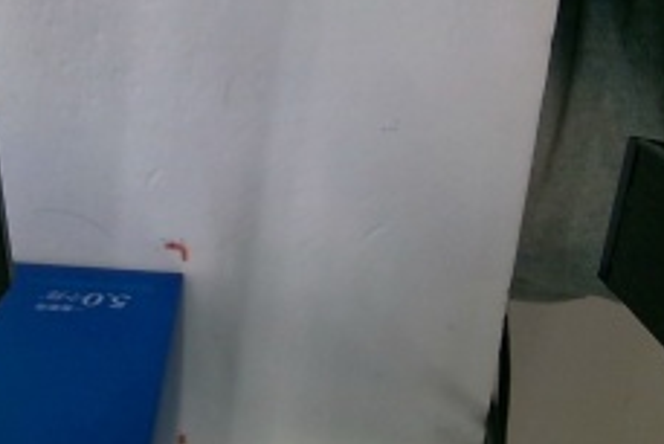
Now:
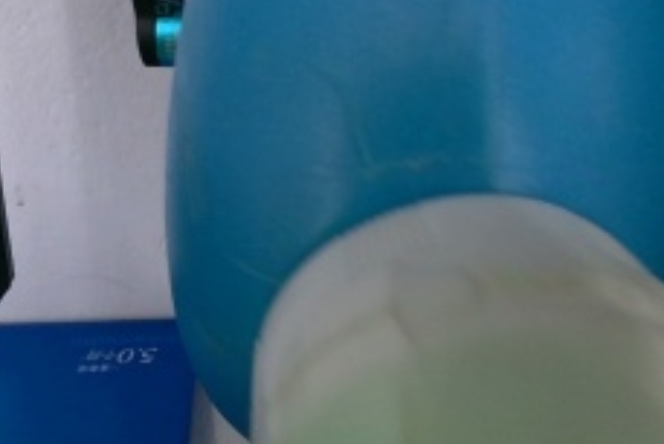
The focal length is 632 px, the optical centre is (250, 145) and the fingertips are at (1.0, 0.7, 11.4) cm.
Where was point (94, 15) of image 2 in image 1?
out of view
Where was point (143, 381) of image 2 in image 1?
[115, 336]
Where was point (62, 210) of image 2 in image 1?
[40, 128]
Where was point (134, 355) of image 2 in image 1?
[103, 300]
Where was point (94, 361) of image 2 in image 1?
[55, 301]
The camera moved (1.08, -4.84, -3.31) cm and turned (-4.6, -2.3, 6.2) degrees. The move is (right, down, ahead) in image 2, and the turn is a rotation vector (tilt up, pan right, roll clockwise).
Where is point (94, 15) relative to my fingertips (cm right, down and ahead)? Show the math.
In image 1: out of view, so can't triangulate
Depth ≈ 26.2 cm
Right of the camera = (x - centre x) × depth / focal length = (94 - 250) × 26.2 / 632 = -6.5 cm
Down from the camera = (y - centre y) × depth / focal length = (15 - 145) × 26.2 / 632 = -5.4 cm
Offset = (right, down, depth) - fingertips = (-6.5, -5.4, 26.2) - (1.0, 0.7, 11.4) = (-7.5, -6.1, 14.8) cm
Between the fingers? no
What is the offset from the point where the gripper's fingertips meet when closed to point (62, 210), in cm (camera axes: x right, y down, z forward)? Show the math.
In image 1: (40, 128)
Lens distortion: small
With the camera's turn undone = (40, 128) rotated by (4.6, 2.3, -6.2) degrees = (64, 99)
Parallax in y = 99 - 210 = -111 px
Pixels from centre = 99 - 145 = -46 px
Depth = (focal length × move down - pixels from centre × move ahead) / parallax = (632 × (-4.84) - (-46) × (-3.31)) / (-111) = (-3058.88 - 152.26) / (-111) = -3211.14 / (-111) = 28.9 cm
Right of the camera = (x - centre x) × depth / focal length = (62 - 250) × 28.9 / 632 = -8.6 cm
Down from the camera = (y - centre y) × depth / focal length = (210 - 145) × 28.9 / 632 = 3.0 cm
Offset = (right, down, depth) - fingertips = (-8.6, 3.0, 28.9) - (1.0, 0.7, 11.4) = (-9.6, 2.3, 17.5) cm
Between the fingers? no
